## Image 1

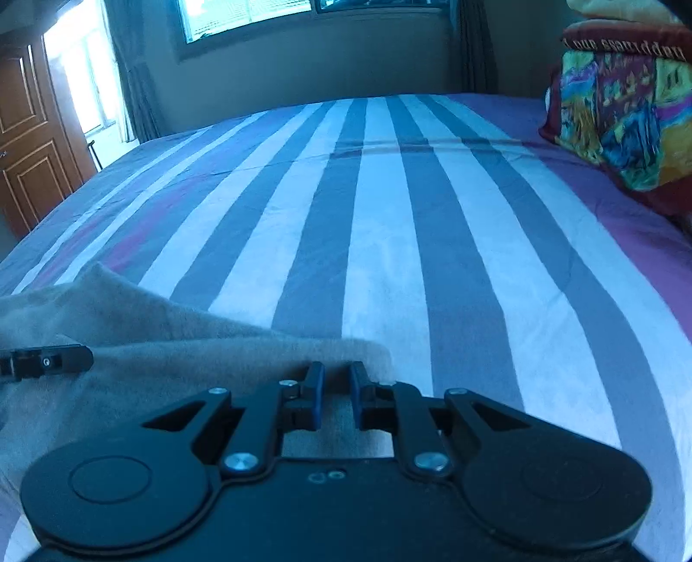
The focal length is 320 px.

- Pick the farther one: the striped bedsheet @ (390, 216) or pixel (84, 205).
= pixel (84, 205)
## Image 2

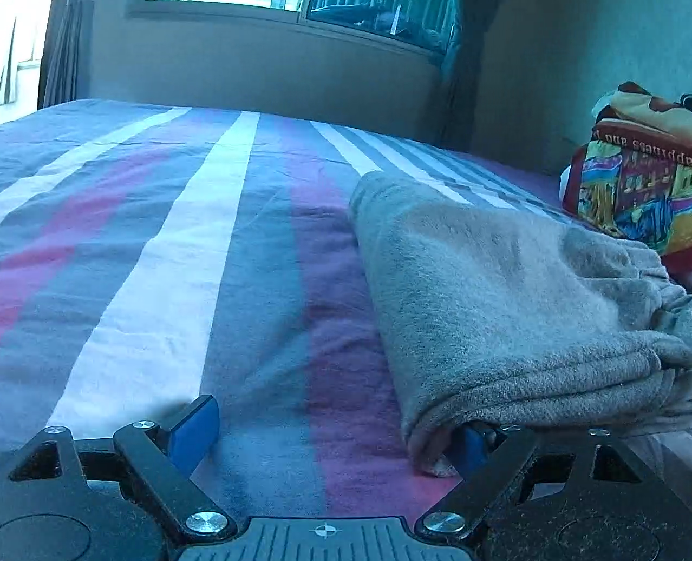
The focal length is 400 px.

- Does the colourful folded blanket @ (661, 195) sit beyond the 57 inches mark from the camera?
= No
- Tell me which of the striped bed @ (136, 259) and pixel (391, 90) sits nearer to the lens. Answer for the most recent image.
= striped bed @ (136, 259)
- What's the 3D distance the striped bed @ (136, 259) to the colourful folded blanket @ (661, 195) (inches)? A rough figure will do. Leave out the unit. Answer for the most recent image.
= 34
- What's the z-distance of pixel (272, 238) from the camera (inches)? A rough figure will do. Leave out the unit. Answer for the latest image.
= 11
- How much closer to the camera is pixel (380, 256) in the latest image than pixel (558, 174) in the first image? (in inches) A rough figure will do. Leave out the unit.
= 5
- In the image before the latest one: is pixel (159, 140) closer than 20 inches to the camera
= No
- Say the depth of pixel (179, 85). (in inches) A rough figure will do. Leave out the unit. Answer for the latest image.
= 60
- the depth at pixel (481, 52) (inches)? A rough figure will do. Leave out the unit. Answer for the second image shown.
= 67
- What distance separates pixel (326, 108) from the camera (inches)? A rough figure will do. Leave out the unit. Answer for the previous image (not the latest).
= 31
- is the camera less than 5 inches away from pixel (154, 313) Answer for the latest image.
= No
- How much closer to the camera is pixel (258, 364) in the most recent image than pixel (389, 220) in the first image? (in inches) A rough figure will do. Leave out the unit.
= 5
